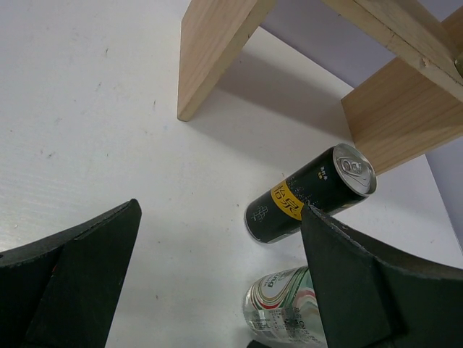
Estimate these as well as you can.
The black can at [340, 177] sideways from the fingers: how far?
right by 10 cm

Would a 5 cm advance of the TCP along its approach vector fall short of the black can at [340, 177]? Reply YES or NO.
YES

